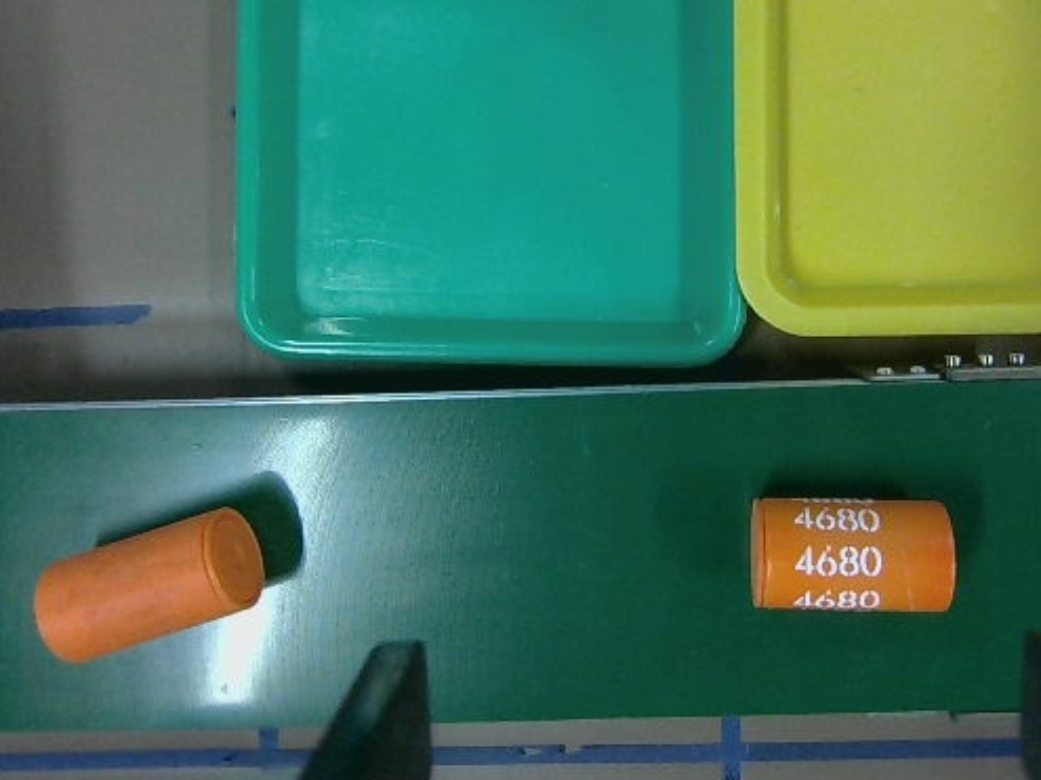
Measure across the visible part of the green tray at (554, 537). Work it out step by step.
Actual size ~ 15.0 cm
Edges: (538, 391), (546, 717)
Apparent size = sqrt((546 - 538)**2 + (717 - 391)**2) = 326 px
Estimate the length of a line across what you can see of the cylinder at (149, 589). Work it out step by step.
Actual size ~ 4.5 cm
Edges: (132, 536), (164, 634)
Apparent size = sqrt((164 - 132)**2 + (634 - 536)**2) = 103 px
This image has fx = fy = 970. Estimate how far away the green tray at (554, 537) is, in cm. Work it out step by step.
Depth = focal length * actual size / apparent size = 970 * 15.0 / 326 = 44.6 cm
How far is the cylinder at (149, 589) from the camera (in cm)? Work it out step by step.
Depth = focal length * actual size / apparent size = 970 * 4.5 / 103 = 42.4 cm
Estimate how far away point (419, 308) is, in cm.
50.6
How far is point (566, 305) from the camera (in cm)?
50.6
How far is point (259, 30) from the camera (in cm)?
48.5
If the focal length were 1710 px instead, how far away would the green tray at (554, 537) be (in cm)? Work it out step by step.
Depth = focal length * actual size / apparent size = 1710 * 15.0 / 326 = 78.7 cm
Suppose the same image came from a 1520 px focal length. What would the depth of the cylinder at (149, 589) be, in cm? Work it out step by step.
Depth = focal length * actual size / apparent size = 1520 * 4.5 / 103 = 66.4 cm
